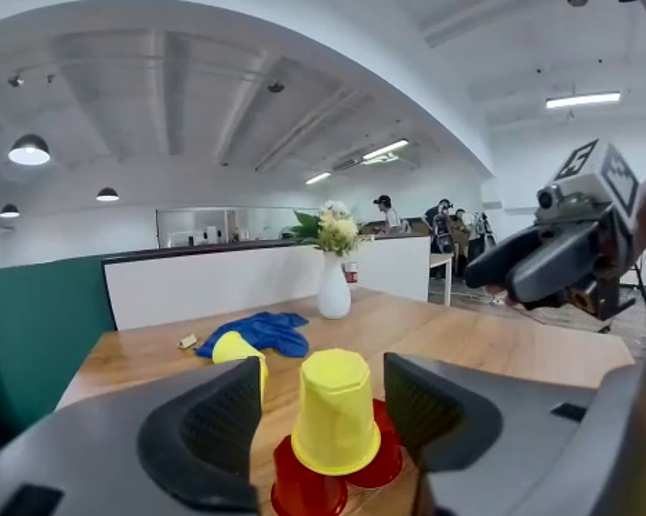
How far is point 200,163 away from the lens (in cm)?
464.8

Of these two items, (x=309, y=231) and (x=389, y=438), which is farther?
(x=309, y=231)

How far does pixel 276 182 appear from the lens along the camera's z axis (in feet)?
18.345

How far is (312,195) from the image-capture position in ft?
18.564

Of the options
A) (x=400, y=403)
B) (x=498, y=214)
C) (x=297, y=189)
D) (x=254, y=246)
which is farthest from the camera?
(x=297, y=189)

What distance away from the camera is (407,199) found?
4.808m

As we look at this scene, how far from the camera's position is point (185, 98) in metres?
2.523

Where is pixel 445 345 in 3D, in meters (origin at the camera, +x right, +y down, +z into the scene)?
(0.271, 0.195, 0.402)

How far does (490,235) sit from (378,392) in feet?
15.460

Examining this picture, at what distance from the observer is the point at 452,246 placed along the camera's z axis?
3818 mm

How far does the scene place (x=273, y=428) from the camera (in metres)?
0.224

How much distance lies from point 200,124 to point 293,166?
8.949 ft

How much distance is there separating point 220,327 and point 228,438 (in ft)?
1.768

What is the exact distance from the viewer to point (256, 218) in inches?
214.49

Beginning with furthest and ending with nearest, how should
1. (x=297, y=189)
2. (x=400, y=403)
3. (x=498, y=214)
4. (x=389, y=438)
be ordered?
1. (x=297, y=189)
2. (x=498, y=214)
3. (x=389, y=438)
4. (x=400, y=403)

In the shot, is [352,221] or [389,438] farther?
[352,221]

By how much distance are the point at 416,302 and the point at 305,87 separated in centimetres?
355.7

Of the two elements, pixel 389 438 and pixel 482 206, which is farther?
pixel 482 206

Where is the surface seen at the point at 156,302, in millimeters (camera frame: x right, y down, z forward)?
(-507, 137, 527)

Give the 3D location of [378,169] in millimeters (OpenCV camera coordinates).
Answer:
(1503, -2399, 5233)

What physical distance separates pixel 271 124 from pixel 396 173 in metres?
3.199

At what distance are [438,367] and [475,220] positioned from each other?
4.843m

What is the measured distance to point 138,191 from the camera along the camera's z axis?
3.829m
